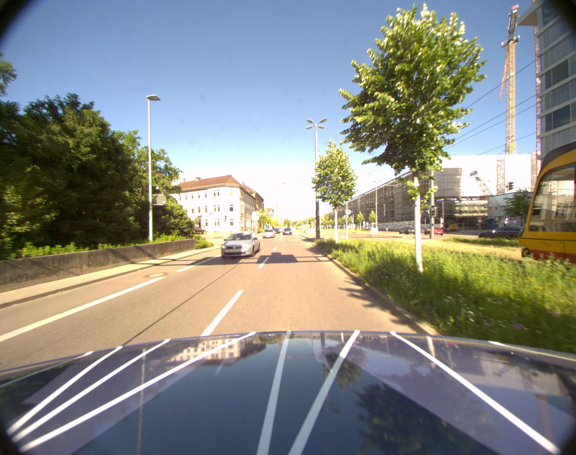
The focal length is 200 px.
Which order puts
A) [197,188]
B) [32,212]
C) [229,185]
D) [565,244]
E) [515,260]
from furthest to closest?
[197,188] → [229,185] → [32,212] → [515,260] → [565,244]

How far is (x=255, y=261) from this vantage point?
10.4 m

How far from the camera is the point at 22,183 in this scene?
6.72m

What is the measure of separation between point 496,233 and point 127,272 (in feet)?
43.8

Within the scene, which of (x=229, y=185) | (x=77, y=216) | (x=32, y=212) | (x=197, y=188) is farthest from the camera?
(x=197, y=188)

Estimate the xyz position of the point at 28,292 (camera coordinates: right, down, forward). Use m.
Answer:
(-7.20, 1.73, 5.58)

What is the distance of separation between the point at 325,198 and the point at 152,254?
1180 cm

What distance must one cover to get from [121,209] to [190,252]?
4.75 meters

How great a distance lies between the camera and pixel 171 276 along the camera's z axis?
7.59 metres

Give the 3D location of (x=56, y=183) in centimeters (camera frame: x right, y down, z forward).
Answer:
(-899, -177, 782)

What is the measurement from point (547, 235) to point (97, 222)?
16198 millimetres

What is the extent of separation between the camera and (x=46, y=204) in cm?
723

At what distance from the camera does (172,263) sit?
10.6m

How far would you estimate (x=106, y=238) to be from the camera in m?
9.30

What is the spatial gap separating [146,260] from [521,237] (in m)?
14.4

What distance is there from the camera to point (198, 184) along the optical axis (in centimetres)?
5728

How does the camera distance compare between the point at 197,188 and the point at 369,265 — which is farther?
the point at 197,188

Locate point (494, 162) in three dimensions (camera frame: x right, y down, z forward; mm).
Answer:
(58941, -19191, 58048)

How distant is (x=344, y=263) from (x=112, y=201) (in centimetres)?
1115

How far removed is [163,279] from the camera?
714 centimetres

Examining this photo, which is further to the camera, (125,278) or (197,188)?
(197,188)

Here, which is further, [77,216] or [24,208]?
[77,216]

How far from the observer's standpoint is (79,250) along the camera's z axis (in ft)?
28.1
